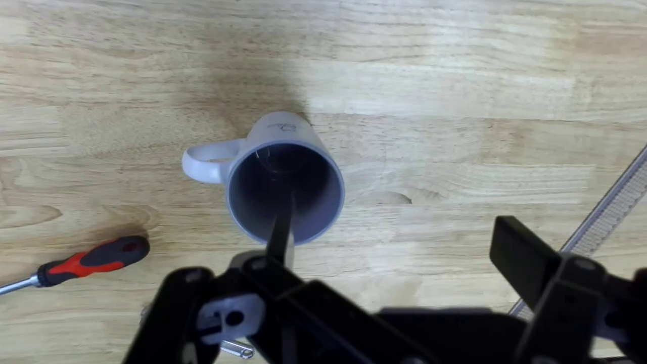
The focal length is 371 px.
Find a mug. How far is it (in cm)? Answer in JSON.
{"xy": [286, 169], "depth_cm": 38.1}
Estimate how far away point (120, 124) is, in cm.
35.3
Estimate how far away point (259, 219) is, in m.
0.294
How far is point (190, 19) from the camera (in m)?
0.326
